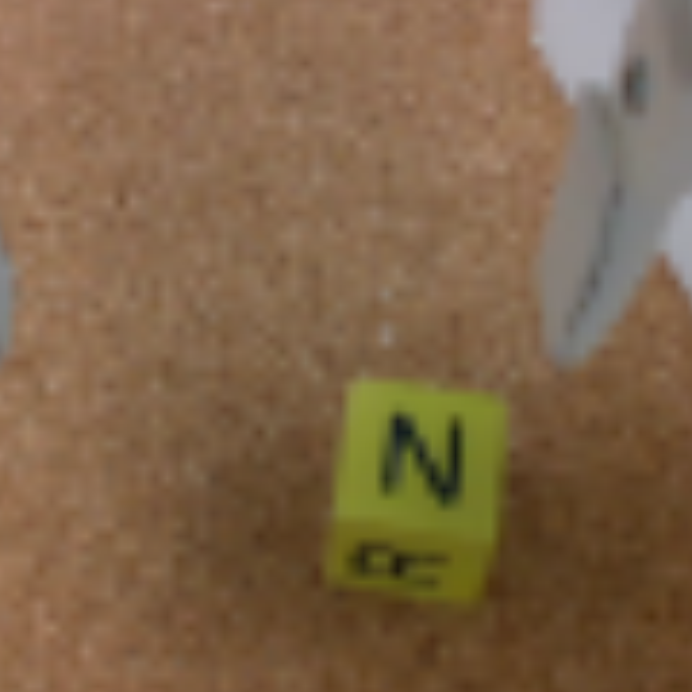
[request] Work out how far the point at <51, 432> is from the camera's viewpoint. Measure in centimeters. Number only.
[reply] 29.2
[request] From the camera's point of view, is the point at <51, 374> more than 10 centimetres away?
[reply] yes
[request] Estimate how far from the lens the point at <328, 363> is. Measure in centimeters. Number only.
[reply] 30.8
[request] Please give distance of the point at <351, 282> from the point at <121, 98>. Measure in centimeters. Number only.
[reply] 9.5
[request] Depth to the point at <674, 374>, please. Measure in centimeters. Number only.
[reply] 31.3
